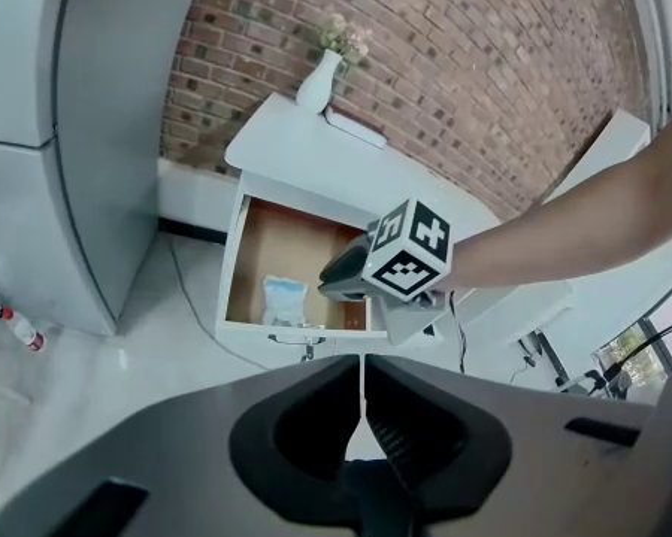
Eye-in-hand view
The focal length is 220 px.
camera range to the drawer at pixel <244, 257>: 52.1 centimeters
the point at <432, 126> or the white vase at pixel <318, 84> in front: the white vase at pixel <318, 84>
the point at <302, 227> depth from viewpoint: 62.6 centimeters
the point at <511, 231> or the point at <409, 187> farther away: the point at <409, 187>
depth to the point at <456, 123>: 91.6 centimeters
camera depth of the point at <387, 178>: 60.2 centimeters
range to the point at <548, 345>: 216.3 centimeters
